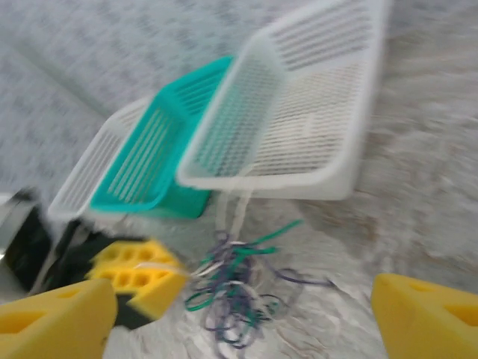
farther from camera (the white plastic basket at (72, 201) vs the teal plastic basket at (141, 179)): the white plastic basket
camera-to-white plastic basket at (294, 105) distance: 0.52 m
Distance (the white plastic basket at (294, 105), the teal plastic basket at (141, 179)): 0.37 m
